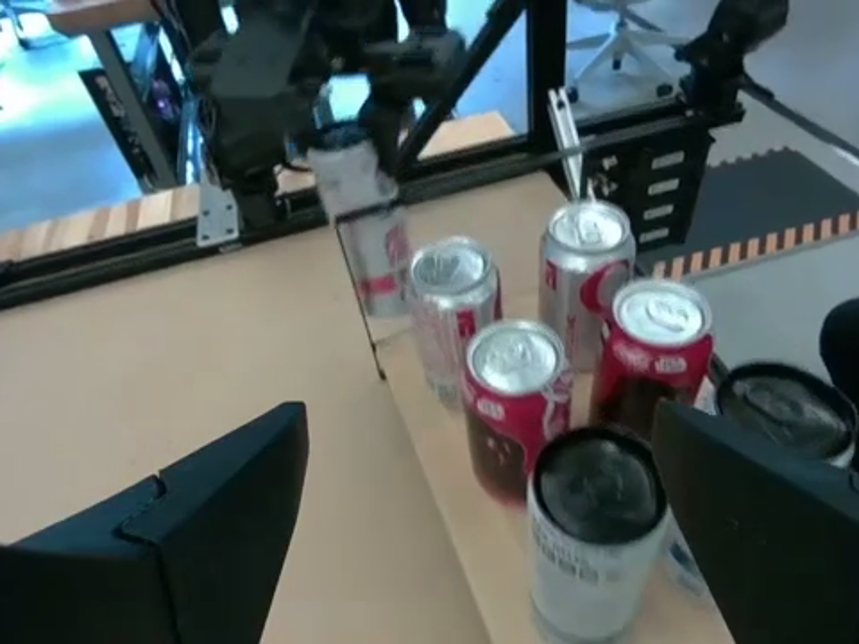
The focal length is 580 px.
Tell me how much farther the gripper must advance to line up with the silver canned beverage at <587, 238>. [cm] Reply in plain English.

Along the tool axis, the silver canned beverage at <587, 238> sits beyond the tool tip by 29.0 centimetres.

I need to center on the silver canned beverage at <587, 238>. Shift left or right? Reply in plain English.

To reach the silver canned beverage at <587, 238>, the hand has to go right.

